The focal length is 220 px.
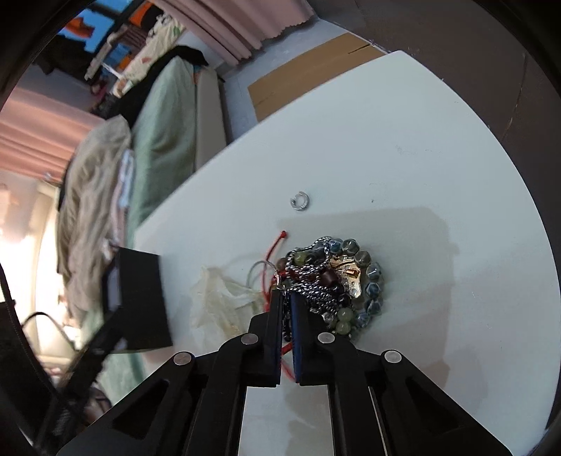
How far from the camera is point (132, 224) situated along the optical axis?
349mm

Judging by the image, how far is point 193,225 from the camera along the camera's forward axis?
0.213m

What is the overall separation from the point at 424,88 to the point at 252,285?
0.205m

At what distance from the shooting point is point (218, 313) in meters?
0.151

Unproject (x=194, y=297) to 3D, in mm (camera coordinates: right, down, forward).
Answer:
(-86, 54, 192)

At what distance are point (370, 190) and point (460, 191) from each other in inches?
2.28

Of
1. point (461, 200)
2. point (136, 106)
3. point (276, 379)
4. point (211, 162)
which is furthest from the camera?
point (136, 106)

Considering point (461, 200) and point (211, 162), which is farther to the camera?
point (211, 162)

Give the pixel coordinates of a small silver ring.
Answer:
(299, 201)

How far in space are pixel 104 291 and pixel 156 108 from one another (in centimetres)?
58.8

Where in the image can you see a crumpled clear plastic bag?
(217, 298)

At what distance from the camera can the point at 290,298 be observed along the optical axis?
113 millimetres

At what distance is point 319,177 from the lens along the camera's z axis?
14.5cm

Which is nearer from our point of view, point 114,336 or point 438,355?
point 438,355

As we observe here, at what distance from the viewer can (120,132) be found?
47.1 cm

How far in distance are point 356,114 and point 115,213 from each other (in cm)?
47.5

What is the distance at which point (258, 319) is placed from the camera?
3.85 inches

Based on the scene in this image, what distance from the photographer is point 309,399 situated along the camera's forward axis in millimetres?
117

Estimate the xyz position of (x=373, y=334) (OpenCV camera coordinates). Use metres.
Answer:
(0.051, 0.053, 0.108)
